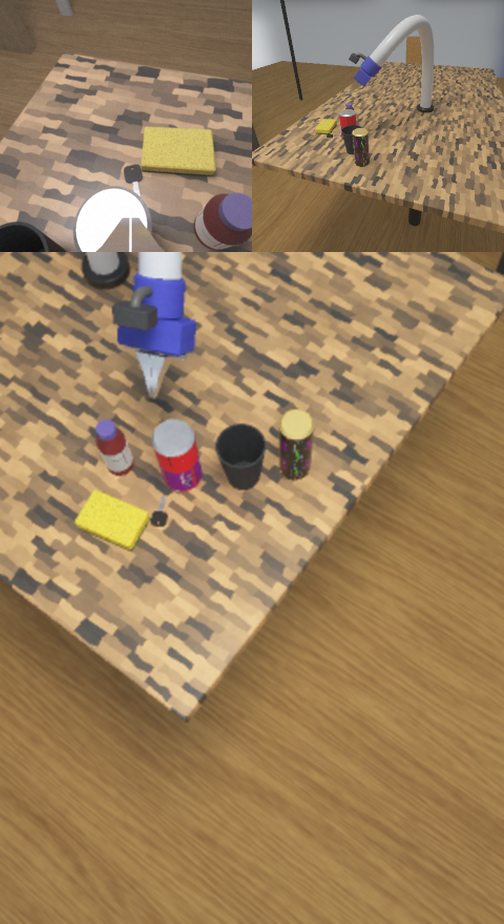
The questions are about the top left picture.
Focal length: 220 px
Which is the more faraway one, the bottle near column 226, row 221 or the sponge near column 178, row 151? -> The sponge.
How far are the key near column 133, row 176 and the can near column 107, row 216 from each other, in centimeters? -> 14.2 cm.
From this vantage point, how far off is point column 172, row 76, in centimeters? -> 42.9 cm.
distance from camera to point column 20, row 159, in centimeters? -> 36.4 cm.
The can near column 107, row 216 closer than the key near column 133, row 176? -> Yes.
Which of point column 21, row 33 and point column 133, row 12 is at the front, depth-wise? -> Point column 21, row 33.
